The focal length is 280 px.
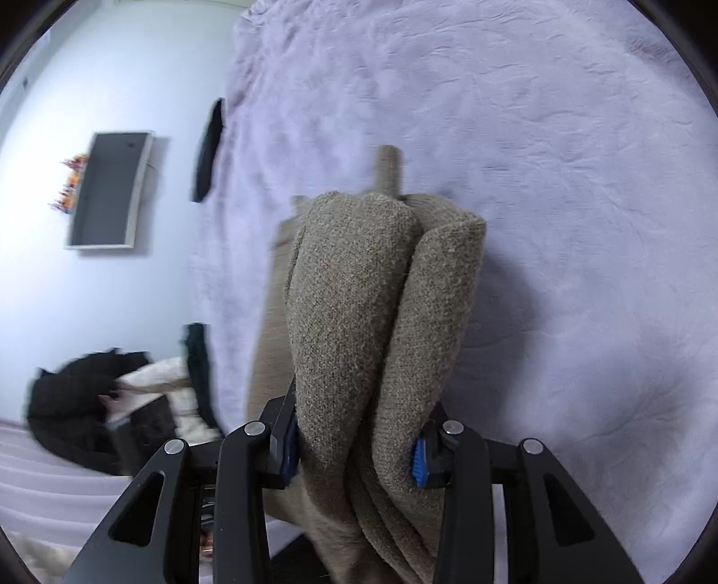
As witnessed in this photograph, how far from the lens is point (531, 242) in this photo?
100 mm

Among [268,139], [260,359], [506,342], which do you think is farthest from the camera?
[268,139]

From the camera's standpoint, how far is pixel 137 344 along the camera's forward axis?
1114 mm

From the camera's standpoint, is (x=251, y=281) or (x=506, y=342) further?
(x=251, y=281)

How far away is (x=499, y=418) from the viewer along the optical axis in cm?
11.4

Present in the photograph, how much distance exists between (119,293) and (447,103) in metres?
1.559

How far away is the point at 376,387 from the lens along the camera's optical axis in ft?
0.281

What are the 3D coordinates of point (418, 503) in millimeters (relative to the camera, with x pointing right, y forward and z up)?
(24, 79, -72)

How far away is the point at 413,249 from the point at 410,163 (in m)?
0.115

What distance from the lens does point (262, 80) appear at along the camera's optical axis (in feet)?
1.219

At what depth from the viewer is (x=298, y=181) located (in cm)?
27.0

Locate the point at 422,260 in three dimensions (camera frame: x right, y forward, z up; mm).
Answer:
(20, 76, 13)

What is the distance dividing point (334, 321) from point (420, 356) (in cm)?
2.8

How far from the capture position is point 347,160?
218 millimetres

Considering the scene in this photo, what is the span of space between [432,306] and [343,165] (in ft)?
0.641

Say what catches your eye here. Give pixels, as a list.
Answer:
- dark framed panel [112, 189]
- fabric [390, 173]

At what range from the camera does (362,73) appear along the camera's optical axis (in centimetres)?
19.5

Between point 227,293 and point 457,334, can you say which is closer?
point 457,334
